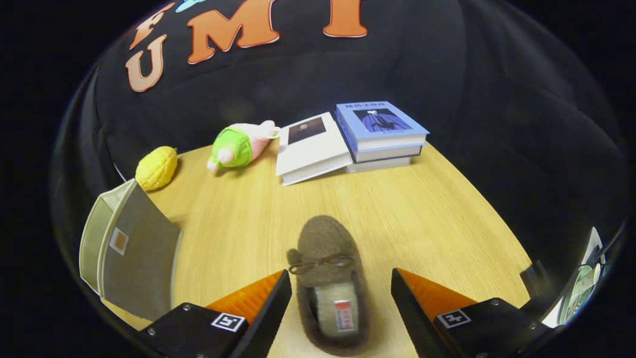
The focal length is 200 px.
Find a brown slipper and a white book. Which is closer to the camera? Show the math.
Brown slipper: pixel (330, 284), depth ≈ 19.2 cm
White book: pixel (312, 147), depth ≈ 43.6 cm
Depths: 19.2 < 43.6
Closer to the camera: brown slipper
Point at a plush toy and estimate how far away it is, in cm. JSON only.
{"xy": [240, 145], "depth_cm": 41.5}
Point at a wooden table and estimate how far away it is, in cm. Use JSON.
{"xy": [432, 220], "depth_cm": 32.1}
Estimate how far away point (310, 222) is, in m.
0.270
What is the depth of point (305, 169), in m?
0.410
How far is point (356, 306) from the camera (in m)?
0.181
